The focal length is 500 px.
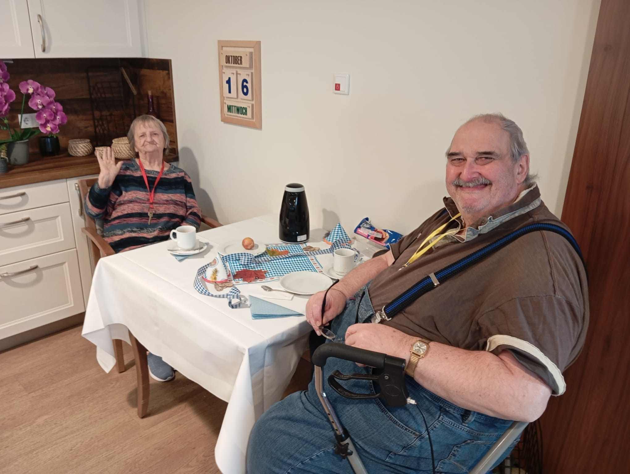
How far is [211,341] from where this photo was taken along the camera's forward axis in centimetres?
143

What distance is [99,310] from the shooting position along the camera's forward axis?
6.03ft

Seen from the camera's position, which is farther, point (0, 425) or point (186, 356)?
point (0, 425)

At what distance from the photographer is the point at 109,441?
6.40 ft

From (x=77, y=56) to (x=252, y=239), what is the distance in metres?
1.47

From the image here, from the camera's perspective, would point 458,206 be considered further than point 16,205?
No

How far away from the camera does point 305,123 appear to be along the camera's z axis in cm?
222

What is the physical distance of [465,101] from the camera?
1.68m

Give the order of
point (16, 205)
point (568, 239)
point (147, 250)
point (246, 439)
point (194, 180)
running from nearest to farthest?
point (568, 239) → point (246, 439) → point (147, 250) → point (16, 205) → point (194, 180)

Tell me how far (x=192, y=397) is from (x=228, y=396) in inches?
34.2

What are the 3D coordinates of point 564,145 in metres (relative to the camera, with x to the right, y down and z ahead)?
(0.74, -0.27, 1.48)

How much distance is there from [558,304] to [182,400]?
5.57 ft

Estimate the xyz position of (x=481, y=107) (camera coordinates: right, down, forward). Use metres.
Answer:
(0.55, -0.43, 1.64)

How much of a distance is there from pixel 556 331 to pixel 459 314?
0.25m

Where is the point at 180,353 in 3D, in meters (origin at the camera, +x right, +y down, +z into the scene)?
(-0.42, 0.37, 1.57)

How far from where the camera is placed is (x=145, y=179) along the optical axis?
2.40m

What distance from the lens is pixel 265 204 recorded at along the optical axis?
256cm

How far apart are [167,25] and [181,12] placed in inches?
5.7

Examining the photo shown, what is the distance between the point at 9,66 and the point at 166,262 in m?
1.68

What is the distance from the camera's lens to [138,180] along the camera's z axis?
2.40 meters

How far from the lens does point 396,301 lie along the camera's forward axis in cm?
133

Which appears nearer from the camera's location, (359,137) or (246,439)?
(246,439)

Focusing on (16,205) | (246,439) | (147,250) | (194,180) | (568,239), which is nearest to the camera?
(568,239)
